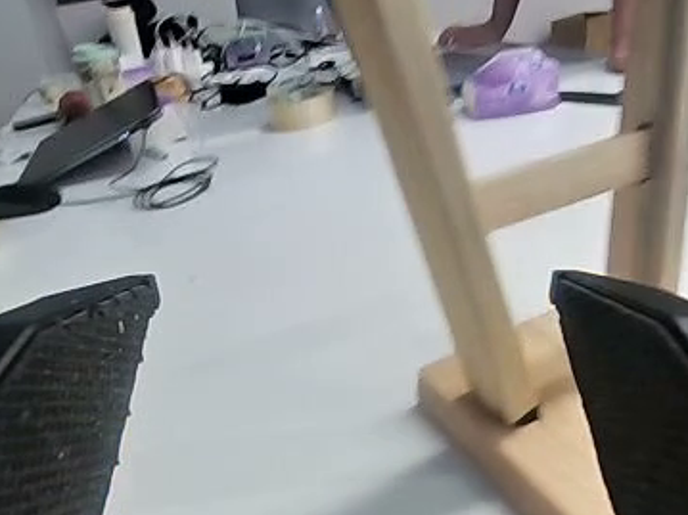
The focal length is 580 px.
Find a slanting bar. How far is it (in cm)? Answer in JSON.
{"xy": [573, 177], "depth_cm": 28.2}
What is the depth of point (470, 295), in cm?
25.8
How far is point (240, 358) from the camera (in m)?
0.404
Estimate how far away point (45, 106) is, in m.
1.362
